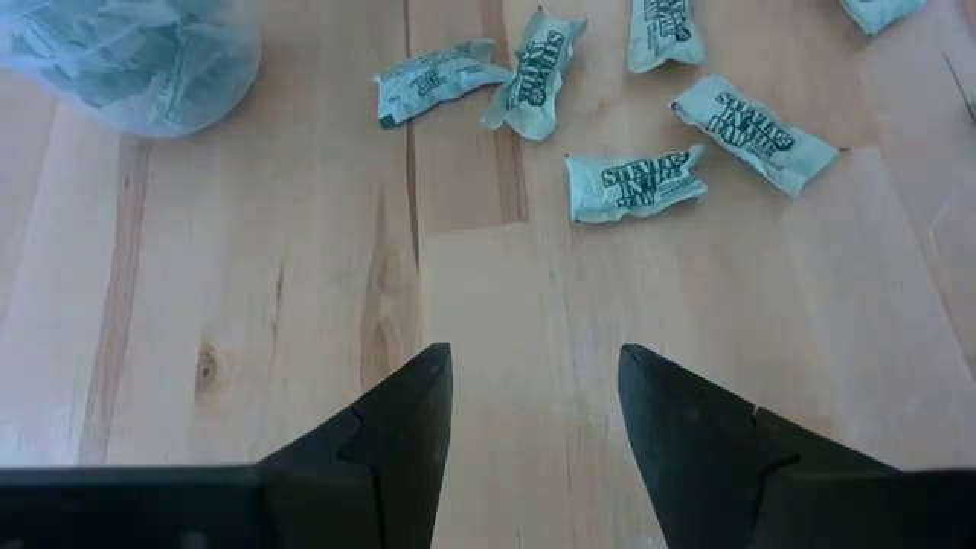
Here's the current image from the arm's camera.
<question>After rotating the frame by 180°, which direction from the green-and-white sachet seen at (621, 188), right or left, would you look to find the pale green paper sachet seen at (784, 153)?</question>
<answer>Left.</answer>
<question>Reading this image like a line of Arabic text, which would you reach first, the pale green paper sachet seen at (784, 153) or the green-and-white sachet seen at (621, 188)?</question>
<answer>The pale green paper sachet.</answer>
